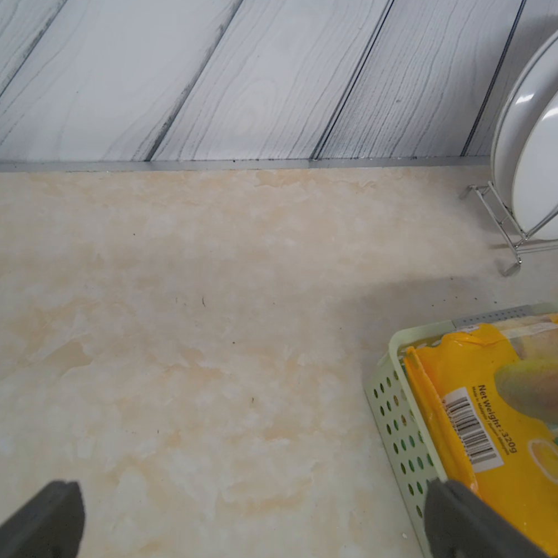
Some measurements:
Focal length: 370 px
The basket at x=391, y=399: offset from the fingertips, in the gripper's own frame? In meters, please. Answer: right 0.123 metres, then down 0.135 metres, then forward 0.172 metres
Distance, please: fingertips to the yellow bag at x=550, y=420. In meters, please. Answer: 0.255 metres
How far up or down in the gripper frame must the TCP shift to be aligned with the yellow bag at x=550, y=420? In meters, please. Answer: down 0.100 metres
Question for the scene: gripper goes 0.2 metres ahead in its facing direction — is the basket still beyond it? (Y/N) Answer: N
